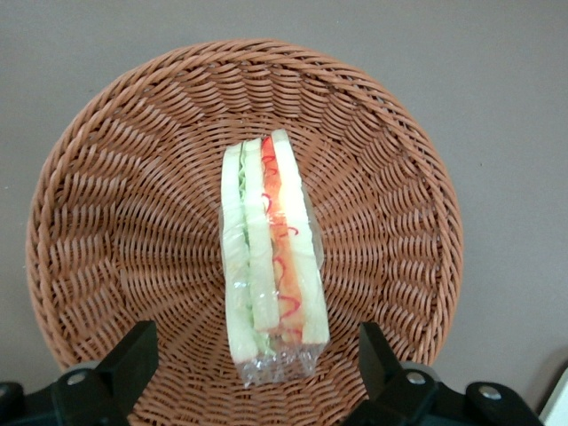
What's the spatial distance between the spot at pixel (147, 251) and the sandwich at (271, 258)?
14.9cm

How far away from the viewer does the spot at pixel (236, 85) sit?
23.9cm

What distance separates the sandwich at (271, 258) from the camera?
16.4cm

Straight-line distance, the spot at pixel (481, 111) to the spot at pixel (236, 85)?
20.1cm

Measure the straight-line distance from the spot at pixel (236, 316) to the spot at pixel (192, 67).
16.0cm

